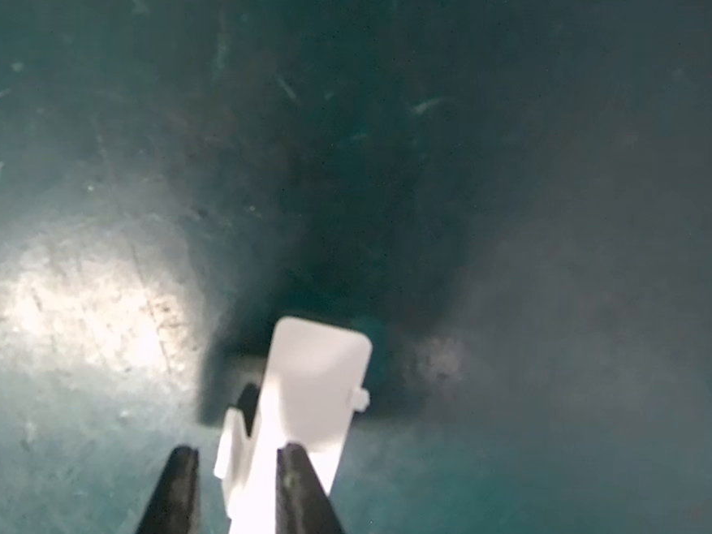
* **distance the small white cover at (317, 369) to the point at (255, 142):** 3.9 centimetres
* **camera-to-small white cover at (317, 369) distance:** 10.2 centimetres
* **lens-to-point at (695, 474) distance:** 12.4 centimetres
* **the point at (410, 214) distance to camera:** 9.6 centimetres
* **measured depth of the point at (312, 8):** 8.0 centimetres
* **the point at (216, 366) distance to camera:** 10.4 centimetres
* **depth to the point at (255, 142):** 8.8 centimetres
